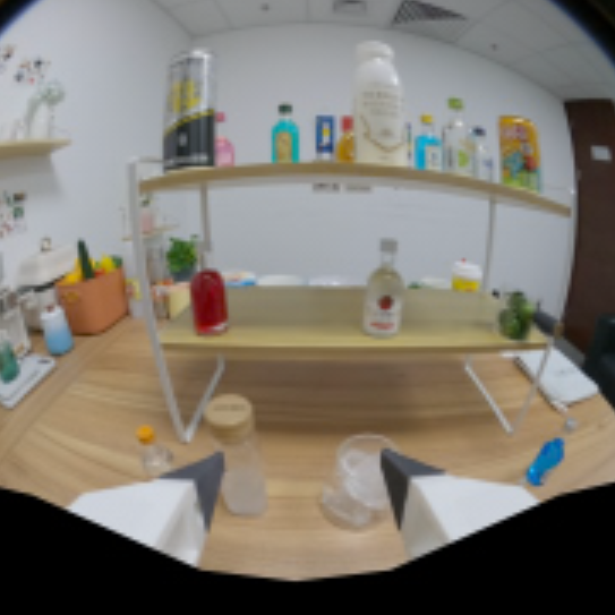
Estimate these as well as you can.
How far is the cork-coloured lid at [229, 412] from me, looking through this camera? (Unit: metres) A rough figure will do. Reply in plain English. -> From where the picture was taken, the cork-coloured lid at [229, 412] is about 0.21 meters away.
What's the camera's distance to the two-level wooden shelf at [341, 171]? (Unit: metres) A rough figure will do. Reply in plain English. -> The two-level wooden shelf at [341, 171] sits 0.23 meters from the camera.
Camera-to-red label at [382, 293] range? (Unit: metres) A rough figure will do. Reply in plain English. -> The depth of the red label at [382, 293] is 0.28 meters.
